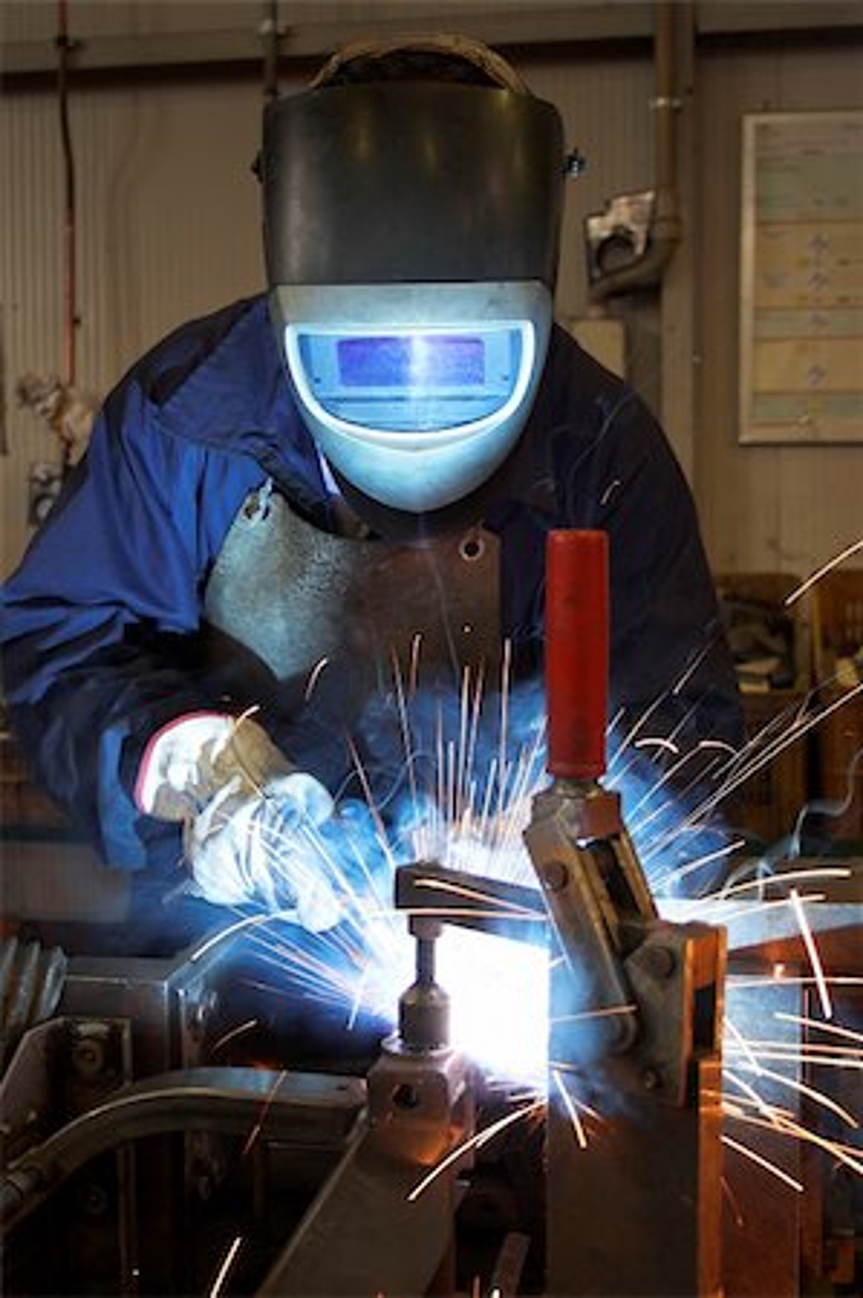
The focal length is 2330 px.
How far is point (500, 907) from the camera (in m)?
1.358
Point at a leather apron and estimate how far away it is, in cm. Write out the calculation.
Location: (344, 621)
Edge pixels: (209, 624), (497, 618)
Span in pixels = √((497 − 209)² + (624 − 618)²) = 288 px
Real span ≈ 26.0 cm
Distance = focal length × real span ÷ span in pixels = 2330 × 26.0 ÷ 288 = 210.3 cm
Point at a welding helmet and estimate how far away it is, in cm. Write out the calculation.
Location: (411, 263)
Edge pixels: (411, 38), (411, 511)
Span in pixels = 511 − 38 = 473 px
Real span ≈ 36.4 cm
Distance = focal length × real span ÷ span in pixels = 2330 × 36.4 ÷ 473 = 179.3 cm
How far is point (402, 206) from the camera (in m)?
1.752
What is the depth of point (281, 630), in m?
2.117
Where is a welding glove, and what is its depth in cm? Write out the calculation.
Location: (241, 817)
Edge pixels: (168, 725), (330, 927)
Span in pixels = √((330 − 168)² + (927 − 725)²) = 259 px
Real span ≈ 20.2 cm
Distance = focal length × real span ÷ span in pixels = 2330 × 20.2 ÷ 259 = 181.7 cm
